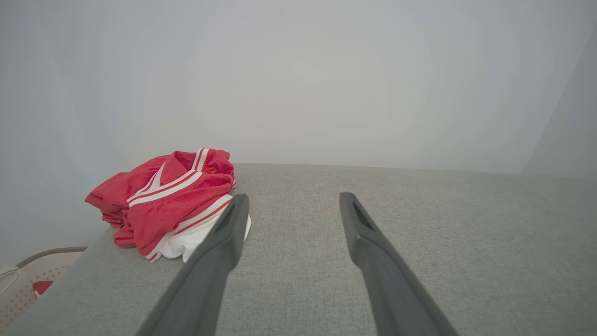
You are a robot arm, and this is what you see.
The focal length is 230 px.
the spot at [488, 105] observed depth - 59.8cm.
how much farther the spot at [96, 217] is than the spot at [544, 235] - 46.4cm.
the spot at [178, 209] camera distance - 26.9cm.
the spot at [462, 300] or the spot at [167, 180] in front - The spot at [462, 300].
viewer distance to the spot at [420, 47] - 52.5cm.
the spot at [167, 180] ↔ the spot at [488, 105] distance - 76.4cm.
